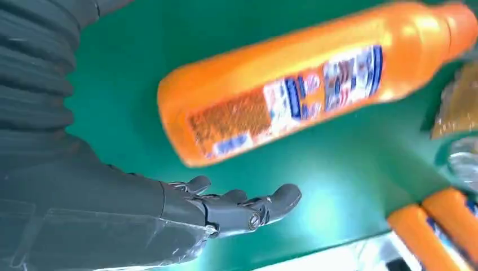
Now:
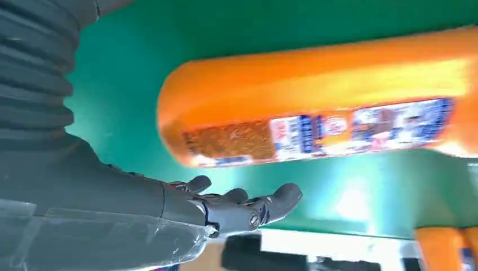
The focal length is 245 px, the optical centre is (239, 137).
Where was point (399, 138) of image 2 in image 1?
[356, 87]
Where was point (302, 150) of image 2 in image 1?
[292, 114]
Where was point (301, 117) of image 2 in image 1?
[286, 79]
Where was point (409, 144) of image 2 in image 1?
[363, 94]
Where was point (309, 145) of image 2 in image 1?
[296, 107]
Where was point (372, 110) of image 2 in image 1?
[334, 63]
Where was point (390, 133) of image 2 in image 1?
[350, 83]
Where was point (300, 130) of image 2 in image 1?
[288, 92]
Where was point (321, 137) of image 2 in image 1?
[304, 96]
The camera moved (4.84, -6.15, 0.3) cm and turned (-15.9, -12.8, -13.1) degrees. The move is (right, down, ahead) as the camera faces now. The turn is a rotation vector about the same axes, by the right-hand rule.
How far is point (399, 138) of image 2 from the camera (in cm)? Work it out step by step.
Same point in image 1: (356, 87)
Lens distortion: small
With the camera's turn undone = (356, 87) rotated by (15.9, 12.8, 13.1) degrees = (469, 39)
Disparity in y = 39 - 138 = -99 px
Pixels from centre = 39 - 137 = -98 px
Depth = (focal length × move down - pixels from centre × move ahead) / disparity = (245 × (-6.15) - (-98) × 0.3) / (-99) = (-1506.75 - (-29.4)) / (-99) = -1477.35 / (-99) = 14.9 cm
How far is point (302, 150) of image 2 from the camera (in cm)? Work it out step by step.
Same point in image 1: (292, 114)
Lens distortion: small
With the camera's turn undone = (292, 114) rotated by (15.9, 12.8, 13.1) degrees = (372, 59)
Disparity in y = 59 - 150 = -91 px
Pixels from centre = 59 - 137 = -78 px
Depth = (focal length × move down - pixels from centre × move ahead) / disparity = (245 × (-6.15) - (-78) × 0.3) / (-91) = (-1506.75 - (-23.4)) / (-91) = -1483.35 / (-91) = 16.3 cm
